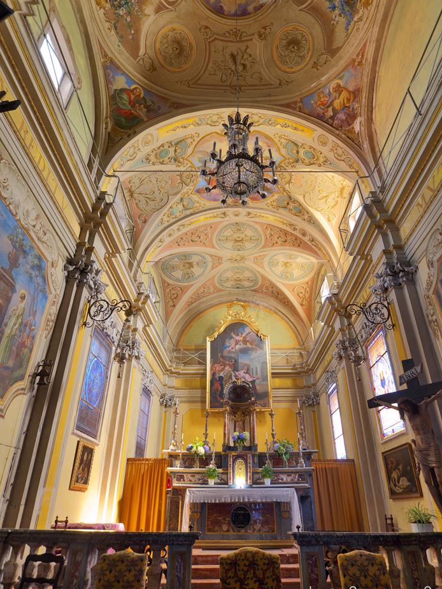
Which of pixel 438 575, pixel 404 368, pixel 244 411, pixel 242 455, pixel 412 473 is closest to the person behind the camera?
pixel 438 575

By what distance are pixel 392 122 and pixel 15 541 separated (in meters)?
9.79

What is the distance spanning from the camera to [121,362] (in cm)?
1031

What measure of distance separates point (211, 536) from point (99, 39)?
11.7 m

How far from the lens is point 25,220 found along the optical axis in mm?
5911

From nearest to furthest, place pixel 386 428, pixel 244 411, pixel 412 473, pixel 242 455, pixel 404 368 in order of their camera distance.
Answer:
1. pixel 404 368
2. pixel 412 473
3. pixel 386 428
4. pixel 242 455
5. pixel 244 411

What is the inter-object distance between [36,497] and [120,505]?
485 centimetres

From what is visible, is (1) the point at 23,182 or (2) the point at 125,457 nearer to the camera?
(1) the point at 23,182

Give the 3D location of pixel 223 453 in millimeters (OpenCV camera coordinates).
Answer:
(89, 4786, 11058)

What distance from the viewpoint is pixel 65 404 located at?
6.82m

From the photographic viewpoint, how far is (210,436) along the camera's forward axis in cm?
1523

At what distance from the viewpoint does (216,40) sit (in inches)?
366

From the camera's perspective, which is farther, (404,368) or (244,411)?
(244,411)

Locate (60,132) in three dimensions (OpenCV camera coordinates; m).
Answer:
(-2.87, -2.89, 6.68)

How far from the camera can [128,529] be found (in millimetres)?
9391

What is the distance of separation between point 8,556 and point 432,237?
7.49 m

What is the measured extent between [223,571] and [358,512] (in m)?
8.23

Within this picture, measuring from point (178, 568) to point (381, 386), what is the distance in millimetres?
6520

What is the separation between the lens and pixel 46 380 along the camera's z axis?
6.18m

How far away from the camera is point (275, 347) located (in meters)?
17.5

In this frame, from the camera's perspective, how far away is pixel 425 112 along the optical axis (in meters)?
6.45

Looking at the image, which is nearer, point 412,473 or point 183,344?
point 412,473

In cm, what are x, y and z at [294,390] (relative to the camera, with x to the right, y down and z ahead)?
(326, 428, 1628)
